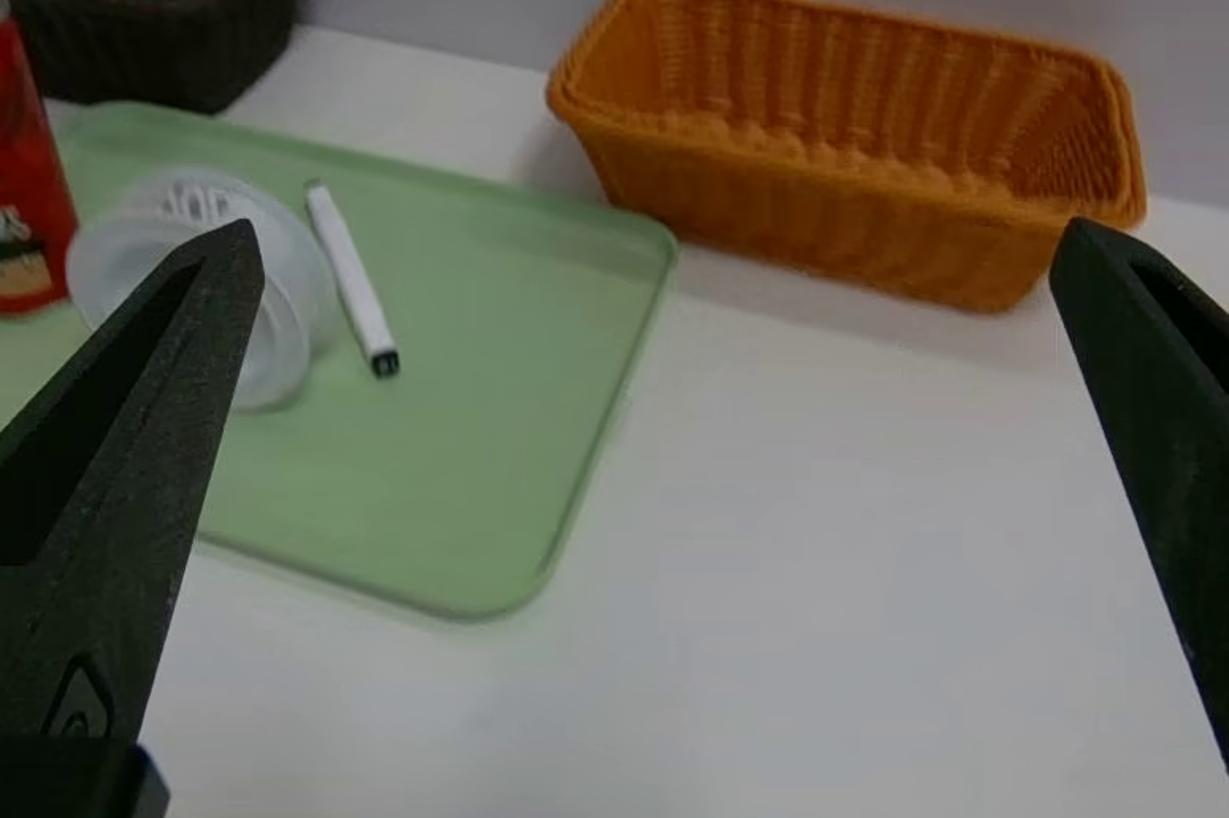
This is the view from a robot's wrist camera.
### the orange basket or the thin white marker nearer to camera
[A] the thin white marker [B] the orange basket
A

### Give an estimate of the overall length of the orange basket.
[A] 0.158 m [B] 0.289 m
B

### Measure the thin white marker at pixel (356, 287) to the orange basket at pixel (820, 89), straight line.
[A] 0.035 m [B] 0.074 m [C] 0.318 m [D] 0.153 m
C

